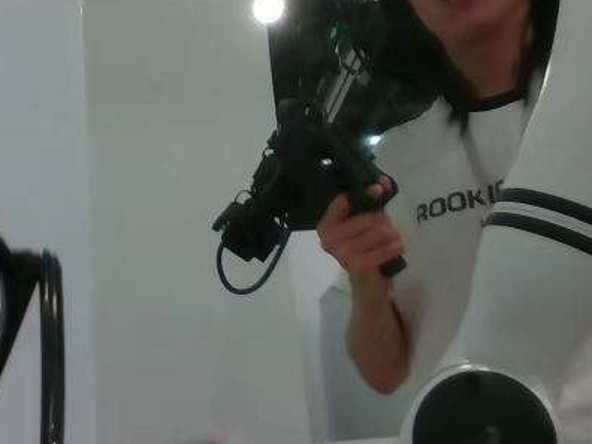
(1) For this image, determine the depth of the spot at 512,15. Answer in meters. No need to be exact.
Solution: about 0.93m
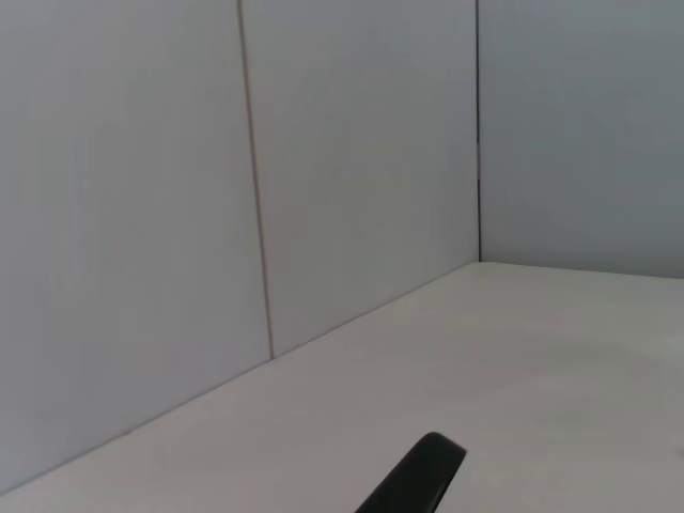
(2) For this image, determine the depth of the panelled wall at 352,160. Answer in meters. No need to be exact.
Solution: about 0.60m
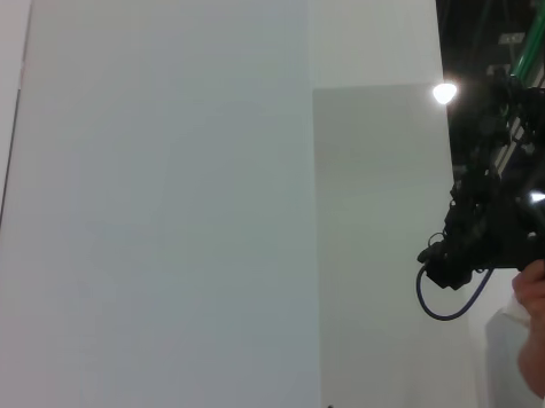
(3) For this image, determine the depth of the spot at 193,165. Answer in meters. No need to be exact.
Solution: about 0.90m
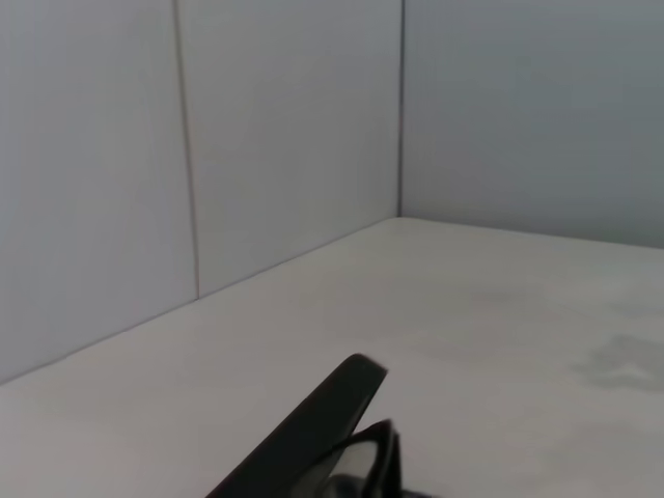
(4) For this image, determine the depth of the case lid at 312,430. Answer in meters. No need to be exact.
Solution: about 0.22m
